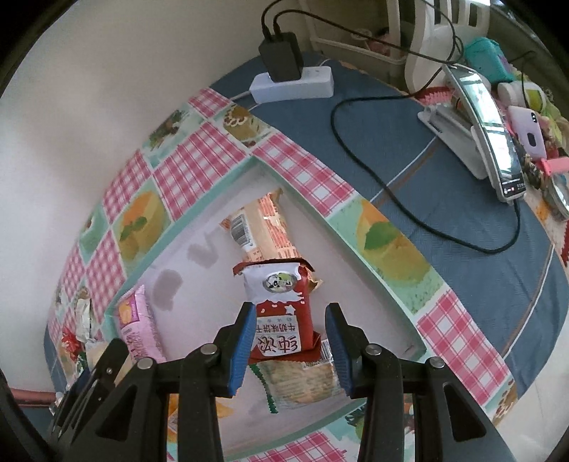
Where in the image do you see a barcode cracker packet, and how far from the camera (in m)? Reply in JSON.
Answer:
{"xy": [263, 227], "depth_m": 0.168}

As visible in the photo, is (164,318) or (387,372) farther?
(164,318)

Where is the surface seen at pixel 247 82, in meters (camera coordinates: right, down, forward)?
(-0.070, -0.286, 0.288)

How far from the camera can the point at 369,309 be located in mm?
164

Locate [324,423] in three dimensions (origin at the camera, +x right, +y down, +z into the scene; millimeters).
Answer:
(28, 135, 129)

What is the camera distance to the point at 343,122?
0.22 m

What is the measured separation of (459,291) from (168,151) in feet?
1.35

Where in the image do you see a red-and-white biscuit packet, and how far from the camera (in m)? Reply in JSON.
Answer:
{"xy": [281, 309], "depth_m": 0.131}

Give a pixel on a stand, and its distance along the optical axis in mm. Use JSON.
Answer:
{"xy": [455, 140], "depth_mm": 173}

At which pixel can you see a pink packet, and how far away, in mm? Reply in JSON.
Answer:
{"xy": [137, 327], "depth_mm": 182}

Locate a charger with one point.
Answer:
(281, 58)

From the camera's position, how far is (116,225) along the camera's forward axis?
0.918 feet

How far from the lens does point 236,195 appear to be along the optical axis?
22.1 cm

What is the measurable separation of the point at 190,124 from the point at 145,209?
15.2 cm

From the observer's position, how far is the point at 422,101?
0.660ft

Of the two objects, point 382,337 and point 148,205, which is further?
point 148,205

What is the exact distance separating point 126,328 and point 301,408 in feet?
0.65

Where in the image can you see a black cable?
(391, 192)

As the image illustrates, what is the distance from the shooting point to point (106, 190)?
30.5 centimetres

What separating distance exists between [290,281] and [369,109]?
0.23 metres

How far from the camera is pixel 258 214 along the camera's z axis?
0.568 ft

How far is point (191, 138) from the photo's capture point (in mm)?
277

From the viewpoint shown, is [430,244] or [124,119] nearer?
[430,244]
